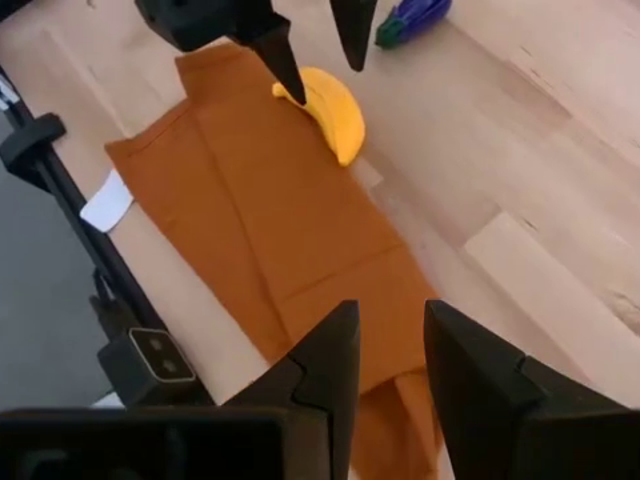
To line up with the gripper, should the banana travel right or left across the picture?
Answer:
right
Is the orange-brown cloth near 263,212 beyond a 12 centimetres straight-line reach from the fingertips of the gripper? Return a boolean.
Answer:
true
To get the banana onto the orange-brown cloth near 263,212, is the required image direction down or up?
Answer:
down
Would the fingertips overshoot the banana if the gripper advanced 30 centimetres? Return a boolean.
Answer:
true
